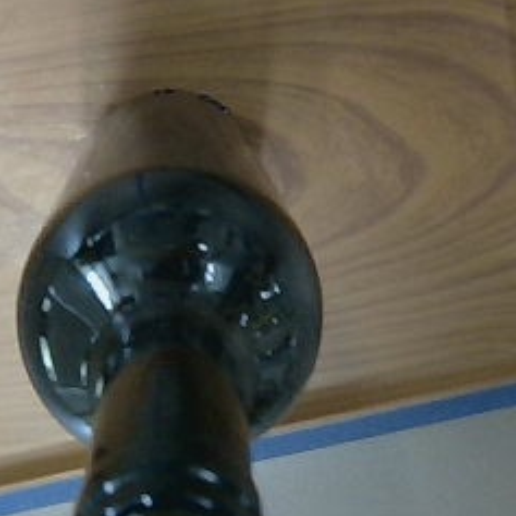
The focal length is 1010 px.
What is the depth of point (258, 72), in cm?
38.0
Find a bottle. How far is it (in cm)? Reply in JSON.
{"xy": [168, 308], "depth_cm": 20.7}
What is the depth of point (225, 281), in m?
0.215
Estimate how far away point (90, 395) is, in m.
0.217
